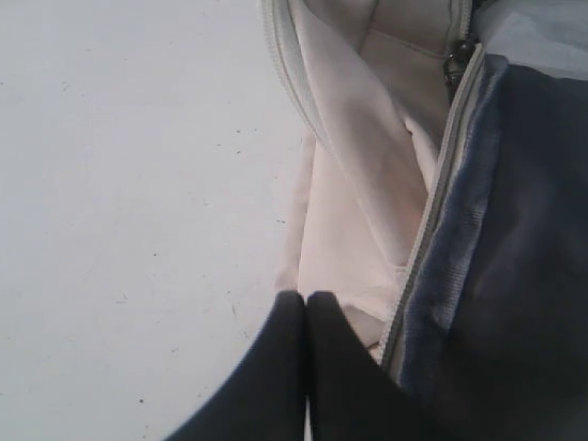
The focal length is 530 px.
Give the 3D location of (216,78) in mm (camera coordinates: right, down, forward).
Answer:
(-67, -123, 451)

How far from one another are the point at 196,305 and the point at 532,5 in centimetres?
29.8

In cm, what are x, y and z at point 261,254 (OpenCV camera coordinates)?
(-1.8, 1.9, 30.3)

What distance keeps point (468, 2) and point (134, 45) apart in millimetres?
372

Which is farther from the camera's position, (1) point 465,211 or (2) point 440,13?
(2) point 440,13

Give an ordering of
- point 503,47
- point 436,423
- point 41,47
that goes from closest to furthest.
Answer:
point 436,423, point 503,47, point 41,47

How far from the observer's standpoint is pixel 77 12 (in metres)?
0.564

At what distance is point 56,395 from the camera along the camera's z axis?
250 mm

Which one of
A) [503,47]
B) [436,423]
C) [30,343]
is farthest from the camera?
[503,47]

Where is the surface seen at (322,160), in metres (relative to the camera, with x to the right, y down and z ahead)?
(0.020, -0.041, 0.353)

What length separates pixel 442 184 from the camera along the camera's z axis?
16.0cm

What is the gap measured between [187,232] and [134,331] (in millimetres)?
70

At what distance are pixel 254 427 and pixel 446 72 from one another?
185mm

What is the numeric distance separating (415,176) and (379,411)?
0.122 meters

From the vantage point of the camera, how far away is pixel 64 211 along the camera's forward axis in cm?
33.9

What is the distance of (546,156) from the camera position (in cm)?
16.8

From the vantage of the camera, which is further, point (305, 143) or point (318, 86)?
point (305, 143)

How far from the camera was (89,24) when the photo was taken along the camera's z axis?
54.0 centimetres

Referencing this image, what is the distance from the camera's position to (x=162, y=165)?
1.205ft

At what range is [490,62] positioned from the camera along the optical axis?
19.6 cm

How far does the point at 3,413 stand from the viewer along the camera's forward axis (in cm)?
24.6

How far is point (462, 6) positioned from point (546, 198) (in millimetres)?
100

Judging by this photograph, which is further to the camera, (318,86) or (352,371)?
(318,86)
